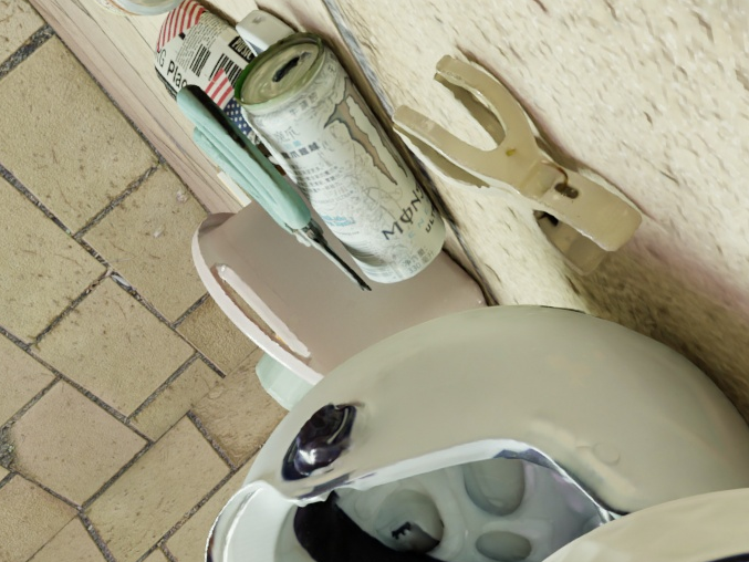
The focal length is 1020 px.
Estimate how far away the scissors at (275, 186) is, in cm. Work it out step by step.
Opposite edges: (177, 93), (370, 290)
True span parallel to the image plane ≈ 16.7 cm
Apparent span = √((370 − 177)² + (290 − 93)²) = 276 px
Distance = focal length × true span ÷ apparent span = 1020 × 16.7 ÷ 276 = 61.7 cm
